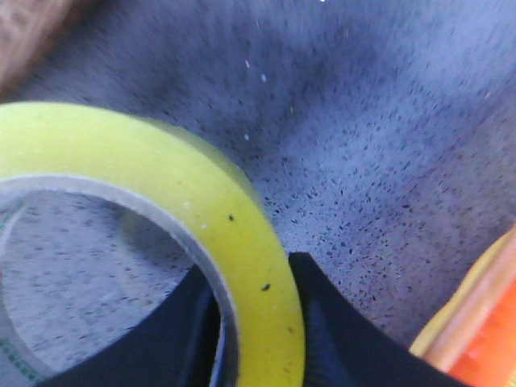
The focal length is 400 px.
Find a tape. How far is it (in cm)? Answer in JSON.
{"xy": [146, 165], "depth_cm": 8.1}
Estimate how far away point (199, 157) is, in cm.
8.4
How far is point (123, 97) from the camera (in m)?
0.222
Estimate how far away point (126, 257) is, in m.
0.217
